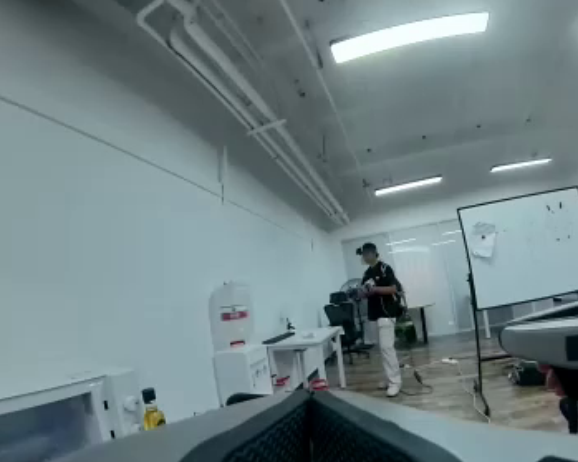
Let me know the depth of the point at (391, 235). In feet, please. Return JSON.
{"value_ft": 16.2}
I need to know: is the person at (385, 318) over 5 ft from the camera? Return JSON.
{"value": true}
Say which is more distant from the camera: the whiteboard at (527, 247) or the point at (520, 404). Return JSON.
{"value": "whiteboard at (527, 247)"}
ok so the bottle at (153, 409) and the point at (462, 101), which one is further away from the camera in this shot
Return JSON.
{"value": "point at (462, 101)"}
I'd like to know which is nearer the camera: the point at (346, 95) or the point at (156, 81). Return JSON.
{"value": "point at (156, 81)"}
